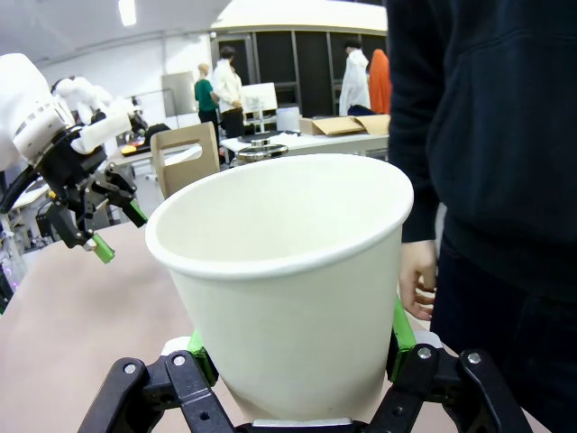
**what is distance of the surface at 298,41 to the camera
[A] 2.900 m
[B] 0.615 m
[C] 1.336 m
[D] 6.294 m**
D

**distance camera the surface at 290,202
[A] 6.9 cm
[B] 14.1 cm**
B

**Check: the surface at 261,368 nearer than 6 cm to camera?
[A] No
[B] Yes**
A

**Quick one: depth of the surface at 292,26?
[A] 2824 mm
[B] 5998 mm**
B

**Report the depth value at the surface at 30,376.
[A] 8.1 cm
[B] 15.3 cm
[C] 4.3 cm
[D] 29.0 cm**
D

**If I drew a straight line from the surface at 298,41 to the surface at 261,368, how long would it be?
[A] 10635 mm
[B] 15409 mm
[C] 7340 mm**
C

